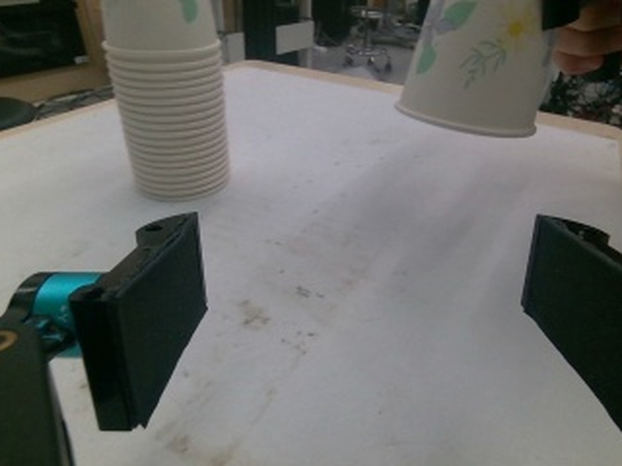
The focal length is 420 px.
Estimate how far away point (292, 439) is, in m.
0.162
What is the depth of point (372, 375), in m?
0.188
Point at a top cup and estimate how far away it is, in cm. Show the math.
Location: (146, 24)
Edges: (103, 25), (214, 25)
Size in the image = 214 - 103 = 111 px
Actual size ≈ 6.5 cm
Depth = focal length × actual size / size in the image = 420 × 6.5 / 111 = 24.6 cm
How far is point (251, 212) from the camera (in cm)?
29.5
